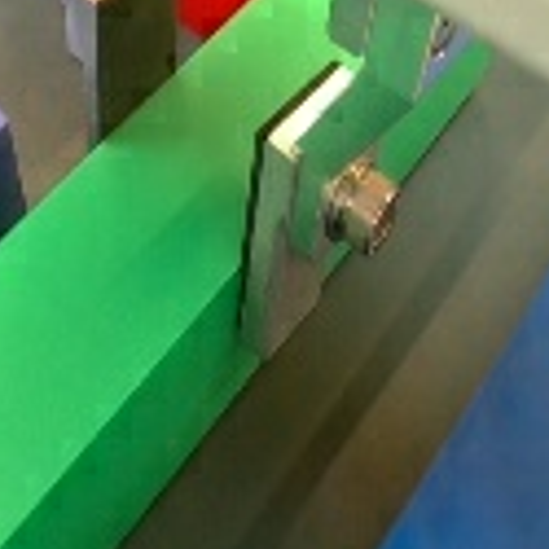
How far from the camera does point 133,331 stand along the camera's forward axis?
0.386ft

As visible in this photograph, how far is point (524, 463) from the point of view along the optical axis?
11.7cm

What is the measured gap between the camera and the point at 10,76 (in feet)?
0.676

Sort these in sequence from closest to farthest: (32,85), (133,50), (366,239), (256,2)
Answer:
1. (366,239)
2. (133,50)
3. (256,2)
4. (32,85)

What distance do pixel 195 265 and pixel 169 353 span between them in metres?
0.015

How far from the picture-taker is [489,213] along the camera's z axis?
19.6 centimetres

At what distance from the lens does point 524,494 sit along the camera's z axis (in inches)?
4.50

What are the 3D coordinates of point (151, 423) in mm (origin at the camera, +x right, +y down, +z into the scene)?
(-22, 21, 124)

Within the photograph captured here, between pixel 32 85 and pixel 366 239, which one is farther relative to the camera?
pixel 32 85

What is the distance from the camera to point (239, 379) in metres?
0.154

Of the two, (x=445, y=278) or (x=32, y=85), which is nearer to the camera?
(x=445, y=278)

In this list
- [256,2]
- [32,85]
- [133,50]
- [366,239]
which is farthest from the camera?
[32,85]

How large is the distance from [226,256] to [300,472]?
0.148 ft

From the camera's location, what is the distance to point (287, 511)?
148 millimetres

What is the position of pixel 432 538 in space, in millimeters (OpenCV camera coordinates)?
(24, 31, 109)

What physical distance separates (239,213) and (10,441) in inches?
2.12

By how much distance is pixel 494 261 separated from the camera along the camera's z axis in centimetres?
18.8

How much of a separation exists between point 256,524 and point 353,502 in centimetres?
2.1

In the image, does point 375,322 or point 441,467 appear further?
point 375,322

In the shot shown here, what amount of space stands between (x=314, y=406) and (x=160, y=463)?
0.133 feet

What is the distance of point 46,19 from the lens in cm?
22.0

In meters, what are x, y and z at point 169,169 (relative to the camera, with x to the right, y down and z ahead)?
(-0.021, -0.016, 0.137)

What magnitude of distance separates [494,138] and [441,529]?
0.400 feet
